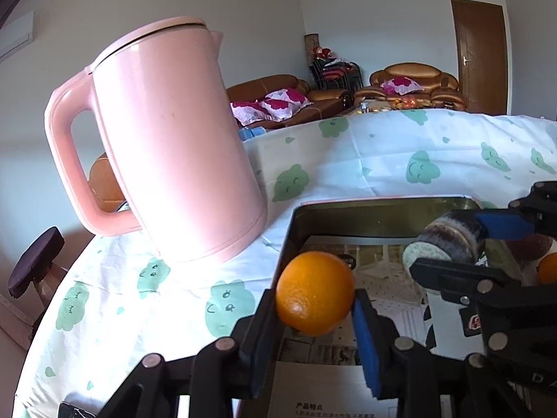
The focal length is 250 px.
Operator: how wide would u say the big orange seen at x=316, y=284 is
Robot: 3 cm.
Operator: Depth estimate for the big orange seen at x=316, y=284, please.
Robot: 10 cm.
